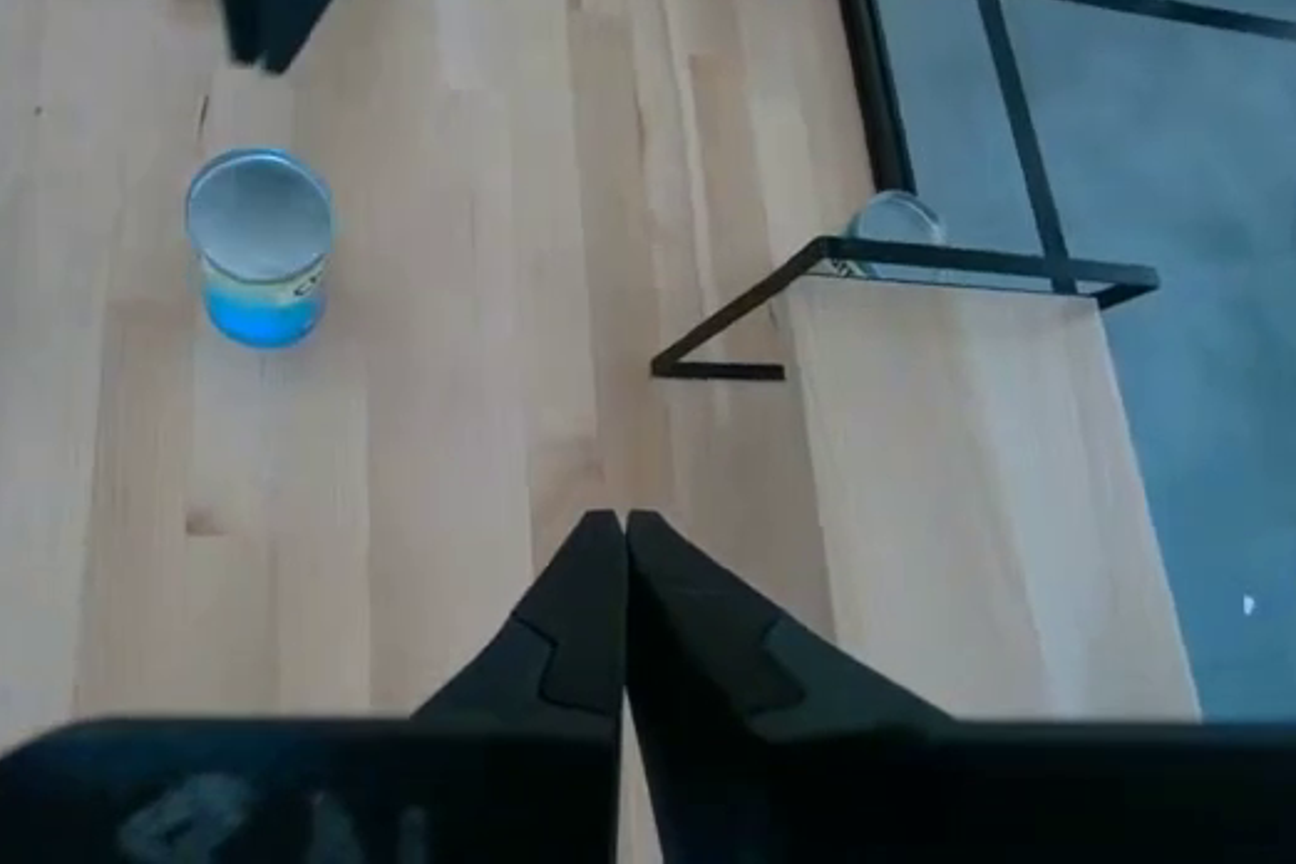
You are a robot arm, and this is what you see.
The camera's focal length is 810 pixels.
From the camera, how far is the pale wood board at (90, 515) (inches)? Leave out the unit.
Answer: 16
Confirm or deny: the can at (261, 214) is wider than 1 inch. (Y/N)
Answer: Y
